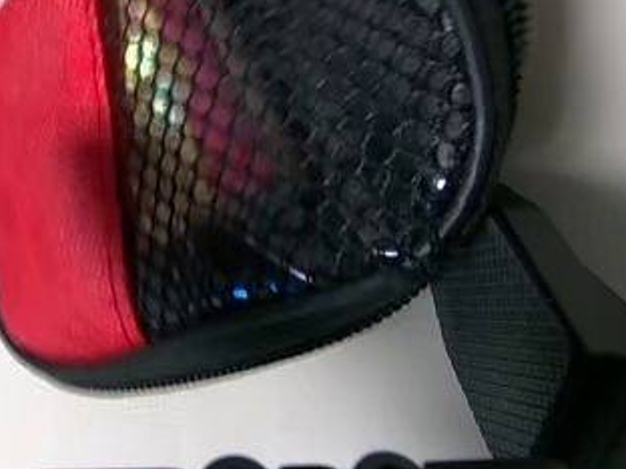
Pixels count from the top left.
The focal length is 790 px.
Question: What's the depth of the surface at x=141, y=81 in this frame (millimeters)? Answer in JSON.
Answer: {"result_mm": 131}

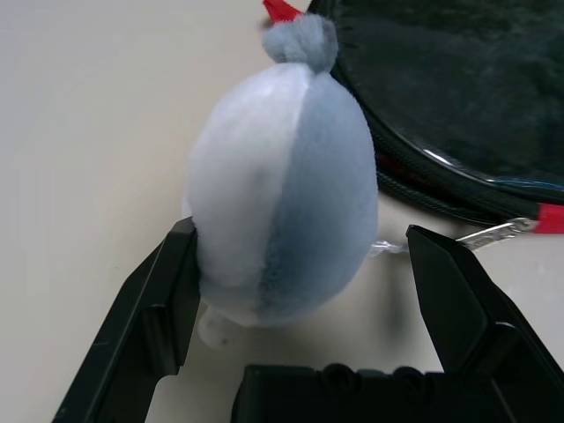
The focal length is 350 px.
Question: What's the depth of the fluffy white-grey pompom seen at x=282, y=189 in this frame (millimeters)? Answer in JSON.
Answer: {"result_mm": 93}

